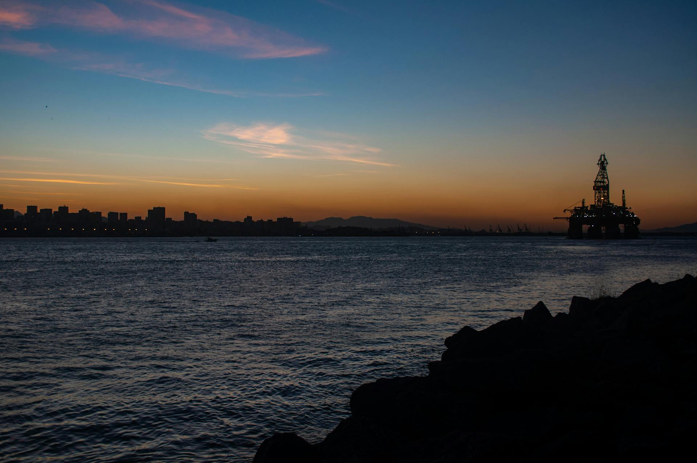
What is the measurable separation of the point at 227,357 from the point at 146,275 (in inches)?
1666

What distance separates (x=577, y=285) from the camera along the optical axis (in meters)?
41.5

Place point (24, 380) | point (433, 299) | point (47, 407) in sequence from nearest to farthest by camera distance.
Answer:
point (47, 407)
point (24, 380)
point (433, 299)

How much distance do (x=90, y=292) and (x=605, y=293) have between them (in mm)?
37045

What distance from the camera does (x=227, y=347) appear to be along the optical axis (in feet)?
60.8

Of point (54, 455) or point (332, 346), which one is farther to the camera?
point (332, 346)

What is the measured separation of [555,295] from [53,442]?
3185 centimetres

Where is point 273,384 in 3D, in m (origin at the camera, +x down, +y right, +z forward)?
(4.18, -2.06, 13.90)

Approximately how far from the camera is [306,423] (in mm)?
11141

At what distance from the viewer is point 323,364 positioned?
634 inches

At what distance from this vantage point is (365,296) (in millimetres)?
34656

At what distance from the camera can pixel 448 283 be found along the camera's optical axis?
43.2m

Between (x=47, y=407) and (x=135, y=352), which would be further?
(x=135, y=352)

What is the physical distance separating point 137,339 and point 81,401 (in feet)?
26.2

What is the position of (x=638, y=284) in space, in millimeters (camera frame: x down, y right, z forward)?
(2073, 11416, 20016)

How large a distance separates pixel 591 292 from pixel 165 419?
33.5 meters

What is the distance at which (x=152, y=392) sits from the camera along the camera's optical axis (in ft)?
43.3

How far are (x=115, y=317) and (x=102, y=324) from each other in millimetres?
2527

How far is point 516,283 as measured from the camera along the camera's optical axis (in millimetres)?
43625

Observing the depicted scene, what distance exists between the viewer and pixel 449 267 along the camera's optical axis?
214ft

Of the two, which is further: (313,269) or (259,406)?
(313,269)

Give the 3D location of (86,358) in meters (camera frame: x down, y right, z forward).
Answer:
(4.23, -8.71, 16.92)

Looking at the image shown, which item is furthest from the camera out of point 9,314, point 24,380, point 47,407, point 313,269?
point 313,269
